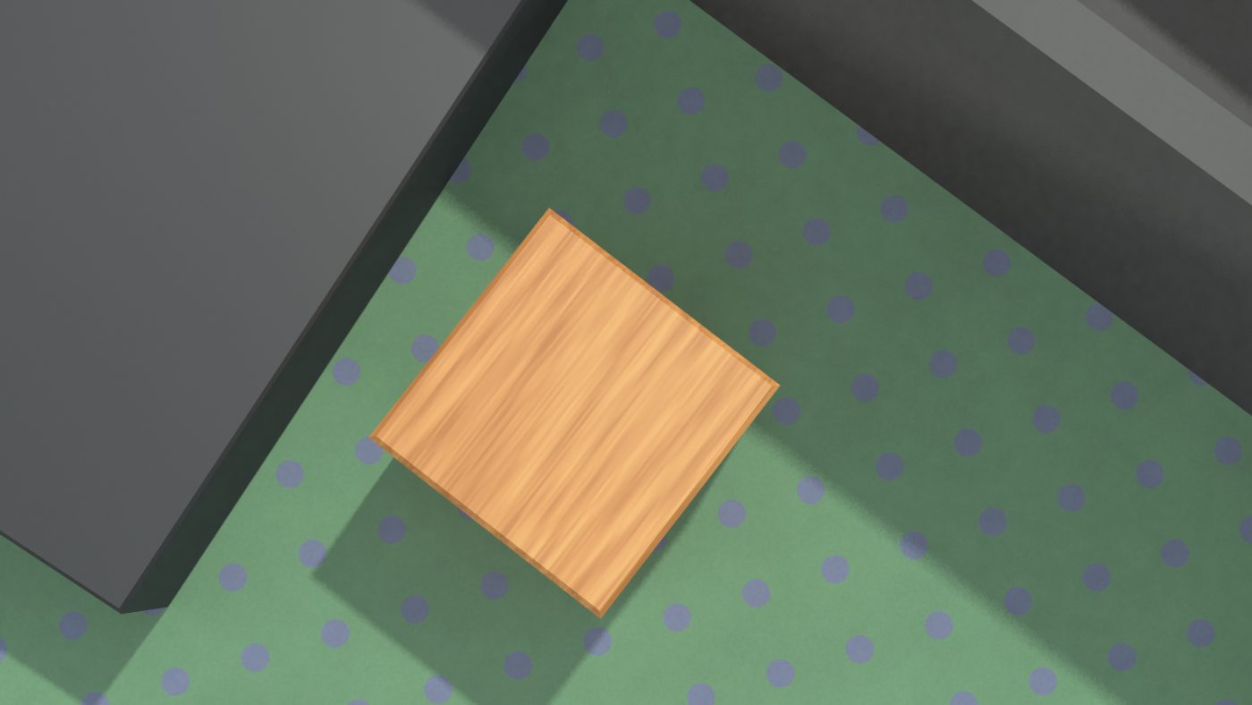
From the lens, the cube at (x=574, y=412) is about 40 centimeters away.
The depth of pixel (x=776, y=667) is 45 centimeters.
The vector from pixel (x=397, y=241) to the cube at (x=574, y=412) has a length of 7 centimeters.
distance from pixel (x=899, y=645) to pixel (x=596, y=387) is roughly 10 centimeters
